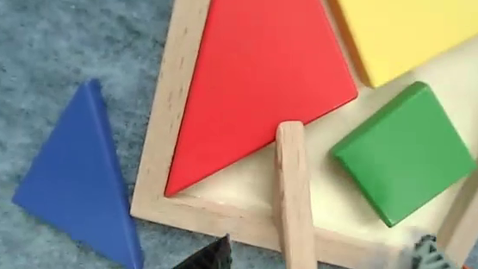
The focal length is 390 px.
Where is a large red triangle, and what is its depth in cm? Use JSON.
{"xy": [259, 80], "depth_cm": 11.6}
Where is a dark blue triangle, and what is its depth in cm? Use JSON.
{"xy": [79, 178], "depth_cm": 12.2}
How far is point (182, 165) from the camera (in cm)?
12.3
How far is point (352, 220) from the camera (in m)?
0.141
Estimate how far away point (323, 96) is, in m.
0.118
